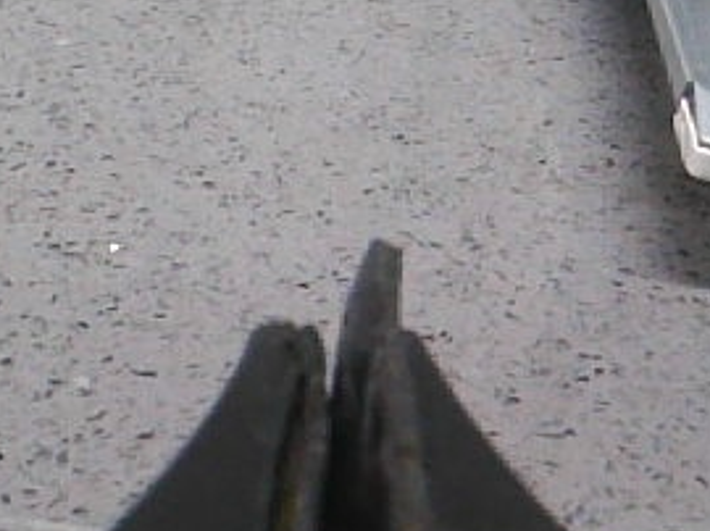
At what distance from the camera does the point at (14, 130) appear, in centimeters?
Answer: 27.2
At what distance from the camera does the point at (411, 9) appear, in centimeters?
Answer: 35.5
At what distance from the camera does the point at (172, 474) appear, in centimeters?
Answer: 9.0
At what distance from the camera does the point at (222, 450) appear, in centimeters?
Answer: 9.3
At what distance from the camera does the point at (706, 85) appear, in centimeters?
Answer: 26.2
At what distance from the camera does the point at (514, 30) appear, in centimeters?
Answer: 35.1
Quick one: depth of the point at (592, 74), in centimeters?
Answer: 33.4
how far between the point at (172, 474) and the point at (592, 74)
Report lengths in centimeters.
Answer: 26.4
